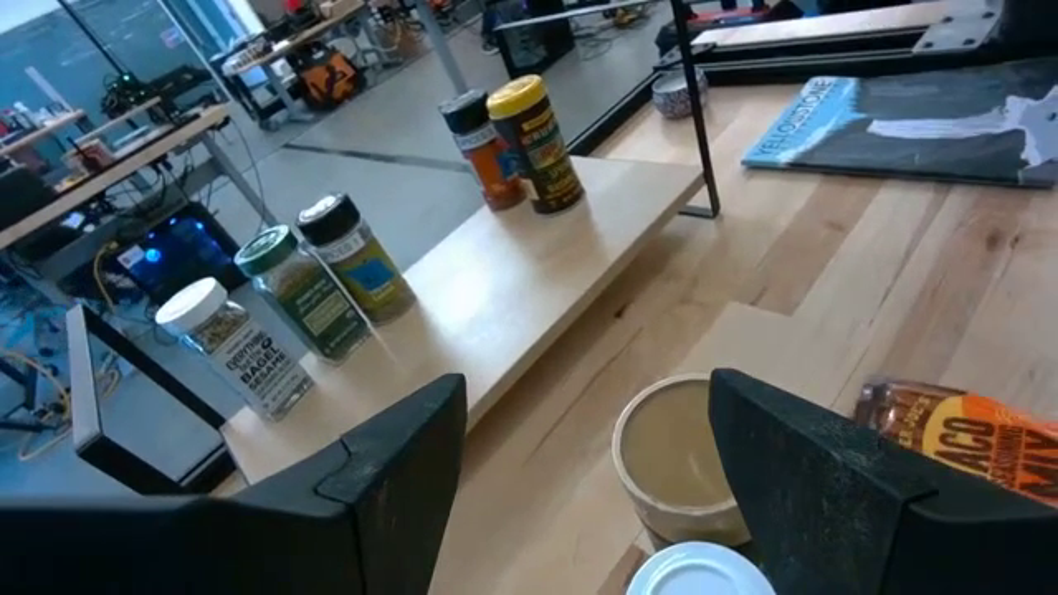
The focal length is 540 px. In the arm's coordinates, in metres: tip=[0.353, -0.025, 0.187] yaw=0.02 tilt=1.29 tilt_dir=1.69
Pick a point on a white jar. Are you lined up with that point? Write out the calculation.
White jar: pixel (232, 344)
Going straight down, the gripper lands: below the image
Offset right in the image: about -0.263 m
Offset up in the image: about 0.202 m
Image right, in the arm's axes = (cos(yaw), sin(yaw)) = (cos(0.02), sin(0.02)) = (1.000, 0.020)
Image up, in the arm's axes = (-sin(yaw), cos(yaw)) = (-0.020, 1.000)
Move = offset right * image right + offset up * image up = -0.263 * (1.000, 0.020) + 0.202 * (-0.020, 1.000) = (-0.267, 0.197) m
New position = tip + move = (0.353, -0.025) + (-0.267, 0.197) = (0.086, 0.172) m
Length of the move = sqrt((-0.267)^2 + 0.197^2) = 0.332 m
Lined up (within 0.02 m)? 0.332 >= 0.02, so no
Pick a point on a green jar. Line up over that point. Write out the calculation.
Green jar: pixel (301, 290)
Going straight down, the gripper lands: below the image
Offset right in the image: about -0.222 m
Offset up in the image: about 0.245 m
Image right, in the arm's axes = (cos(yaw), sin(yaw)) = (cos(0.02), sin(0.02)) = (1.000, 0.020)
Image up, in the arm's axes = (-sin(yaw), cos(yaw)) = (-0.020, 1.000)
Move = offset right * image right + offset up * image up = -0.222 * (1.000, 0.020) + 0.245 * (-0.020, 1.000) = (-0.227, 0.241) m
New position = tip + move = (0.353, -0.025) + (-0.227, 0.241) = (0.126, 0.216) m
Length of the move = sqrt((-0.227)^2 + 0.241^2) = 0.331 m
Already lined up (within 0.02 m)? 0.331 >= 0.02, so no
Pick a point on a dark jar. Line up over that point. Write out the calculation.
Dark jar: pixel (357, 257)
Going straight down, the gripper lands: below the image
Offset right in the image: about -0.183 m
Offset up in the image: about 0.272 m
Image right, in the arm's axes = (cos(yaw), sin(yaw)) = (cos(0.02), sin(0.02)) = (1.000, 0.020)
Image up, in the arm's axes = (-sin(yaw), cos(yaw)) = (-0.020, 1.000)
Move = offset right * image right + offset up * image up = -0.183 * (1.000, 0.020) + 0.272 * (-0.020, 1.000) = (-0.188, 0.268) m
New position = tip + move = (0.353, -0.025) + (-0.188, 0.268) = (0.165, 0.243) m
Length of the move = sqrt((-0.188)^2 + 0.268^2) = 0.327 m
Already lined up (within 0.02 m)? 0.327 >= 0.02, so no
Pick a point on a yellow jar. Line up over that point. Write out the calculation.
Yellow jar: pixel (541, 141)
Going straight down, the gripper lands: below the image
Offset right in the image: about -0.031 m
Offset up in the image: about 0.356 m
Image right, in the arm's axes = (cos(yaw), sin(yaw)) = (cos(0.02), sin(0.02)) = (1.000, 0.020)
Image up, in the arm's axes = (-sin(yaw), cos(yaw)) = (-0.020, 1.000)
Move = offset right * image right + offset up * image up = -0.031 * (1.000, 0.020) + 0.356 * (-0.020, 1.000) = (-0.038, 0.355) m
New position = tip + move = (0.353, -0.025) + (-0.038, 0.355) = (0.315, 0.330) m
Length of the move = sqrt((-0.038)^2 + 0.355^2) = 0.357 m
Already lined up (within 0.02 m)? 0.357 >= 0.02, so no
